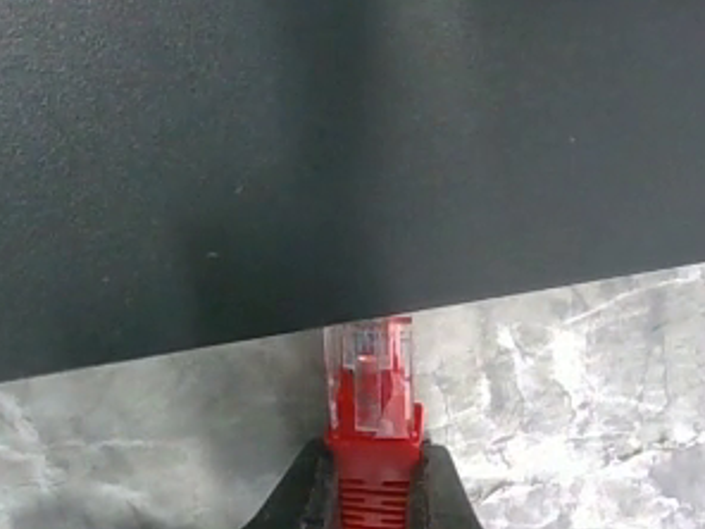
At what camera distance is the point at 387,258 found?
0.112m

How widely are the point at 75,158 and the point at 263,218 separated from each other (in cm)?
2.1

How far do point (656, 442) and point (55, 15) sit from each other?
11.7 cm

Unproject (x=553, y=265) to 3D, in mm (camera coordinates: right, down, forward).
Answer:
(25, 0, 116)

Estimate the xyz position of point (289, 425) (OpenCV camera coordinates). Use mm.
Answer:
(-10, 25, 146)

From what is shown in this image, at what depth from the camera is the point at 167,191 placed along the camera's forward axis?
4.14 inches

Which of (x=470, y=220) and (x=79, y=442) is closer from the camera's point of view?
(x=470, y=220)

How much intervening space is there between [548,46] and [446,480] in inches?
2.16

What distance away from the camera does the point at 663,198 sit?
0.378 feet

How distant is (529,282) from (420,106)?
26 millimetres

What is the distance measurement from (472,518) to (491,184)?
0.129ft

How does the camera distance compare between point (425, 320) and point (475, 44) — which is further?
point (425, 320)

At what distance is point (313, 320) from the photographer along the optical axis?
113mm

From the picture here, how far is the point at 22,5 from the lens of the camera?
3.79 inches

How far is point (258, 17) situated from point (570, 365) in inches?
3.14

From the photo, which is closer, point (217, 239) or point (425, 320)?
point (217, 239)

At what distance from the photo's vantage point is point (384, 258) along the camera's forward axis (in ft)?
0.368

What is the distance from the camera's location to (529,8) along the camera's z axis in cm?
10.4

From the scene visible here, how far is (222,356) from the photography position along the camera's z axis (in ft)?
0.461

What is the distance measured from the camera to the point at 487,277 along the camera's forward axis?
4.53 inches

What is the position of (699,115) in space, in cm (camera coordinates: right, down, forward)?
(4.2, -1.8, 11.2)
